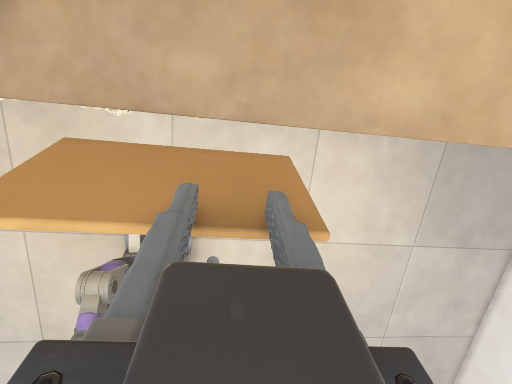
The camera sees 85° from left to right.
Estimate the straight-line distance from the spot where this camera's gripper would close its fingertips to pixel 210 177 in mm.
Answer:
62

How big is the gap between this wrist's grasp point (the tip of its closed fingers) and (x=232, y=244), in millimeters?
1155

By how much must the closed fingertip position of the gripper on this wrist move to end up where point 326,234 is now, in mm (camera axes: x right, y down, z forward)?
(59, 22, 8)

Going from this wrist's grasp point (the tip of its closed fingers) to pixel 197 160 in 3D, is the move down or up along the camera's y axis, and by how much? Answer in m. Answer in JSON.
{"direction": "up", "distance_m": 0.033}

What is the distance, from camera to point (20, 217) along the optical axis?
0.499 feet

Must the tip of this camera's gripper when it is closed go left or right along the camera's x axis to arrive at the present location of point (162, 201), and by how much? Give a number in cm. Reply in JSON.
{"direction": "left", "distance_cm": 4.8}

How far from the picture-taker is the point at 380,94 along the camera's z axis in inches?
11.58

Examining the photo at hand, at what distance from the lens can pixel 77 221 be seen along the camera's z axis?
6.13 inches

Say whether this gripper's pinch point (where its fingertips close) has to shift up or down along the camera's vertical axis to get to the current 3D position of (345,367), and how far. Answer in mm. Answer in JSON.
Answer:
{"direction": "down", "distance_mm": 17}

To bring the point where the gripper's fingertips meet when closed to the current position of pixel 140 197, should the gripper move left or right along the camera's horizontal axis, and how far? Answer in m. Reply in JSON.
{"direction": "left", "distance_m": 0.063}

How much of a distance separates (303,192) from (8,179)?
0.674ft

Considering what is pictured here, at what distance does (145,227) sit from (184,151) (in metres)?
0.120

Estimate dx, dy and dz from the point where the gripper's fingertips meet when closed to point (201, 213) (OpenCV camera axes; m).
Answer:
(-0.021, 0.009, 0.009)

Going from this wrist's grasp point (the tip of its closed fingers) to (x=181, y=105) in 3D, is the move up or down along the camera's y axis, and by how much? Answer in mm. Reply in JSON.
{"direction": "up", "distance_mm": 91}

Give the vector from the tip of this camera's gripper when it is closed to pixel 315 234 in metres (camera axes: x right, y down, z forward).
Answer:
(0.052, 0.022, 0.007)

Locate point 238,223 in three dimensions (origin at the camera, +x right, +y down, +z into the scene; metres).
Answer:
(-0.011, 0.020, 0.173)

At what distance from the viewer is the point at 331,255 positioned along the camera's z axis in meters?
1.377

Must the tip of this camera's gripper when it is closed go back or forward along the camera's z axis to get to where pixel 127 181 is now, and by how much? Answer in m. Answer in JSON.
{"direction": "forward", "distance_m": 0.033}

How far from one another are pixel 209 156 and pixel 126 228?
0.393 feet

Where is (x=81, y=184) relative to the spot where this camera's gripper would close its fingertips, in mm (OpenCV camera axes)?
(-105, -10, 22)
